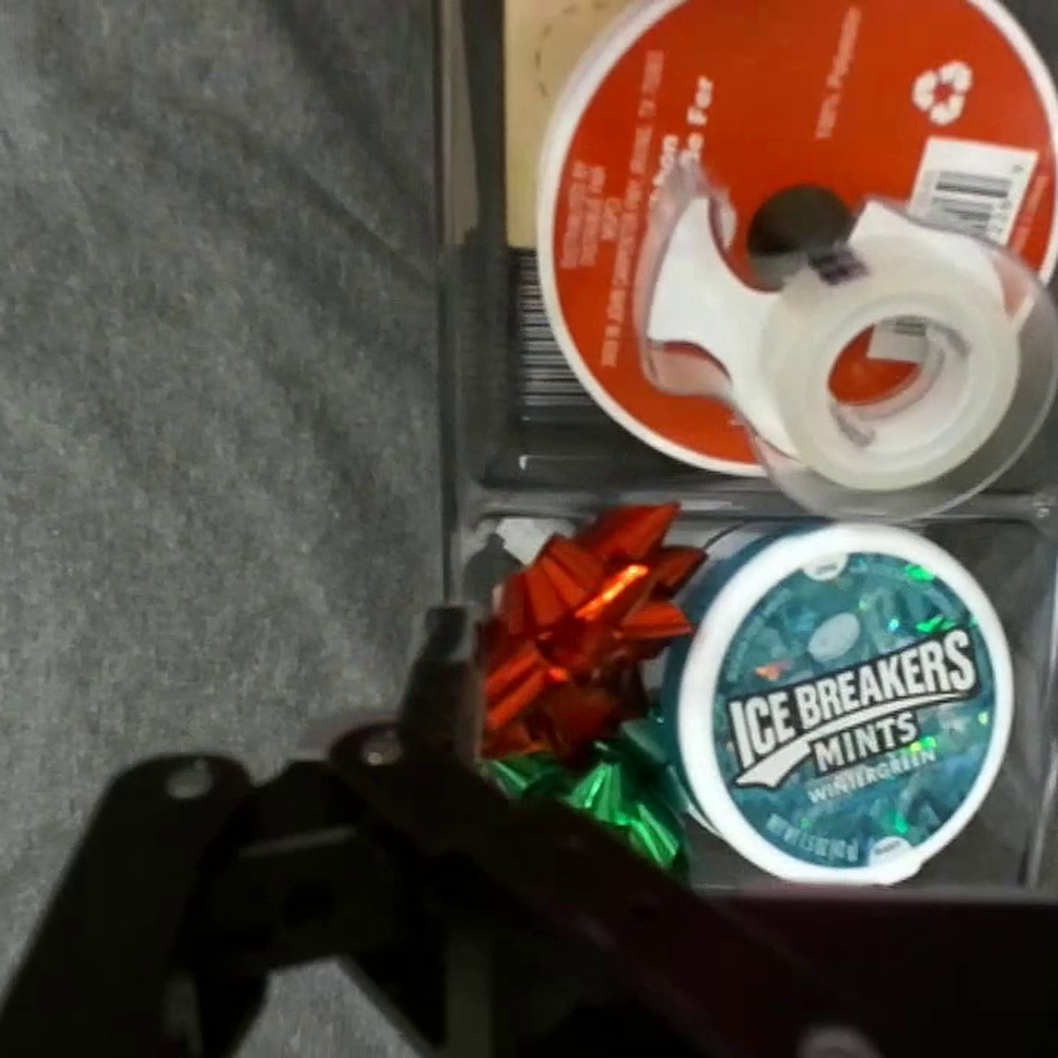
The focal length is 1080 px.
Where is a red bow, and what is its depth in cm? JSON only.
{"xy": [579, 632], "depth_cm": 22.3}
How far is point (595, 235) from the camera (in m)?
0.199
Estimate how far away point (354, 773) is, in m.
0.113
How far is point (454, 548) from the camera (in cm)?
27.2
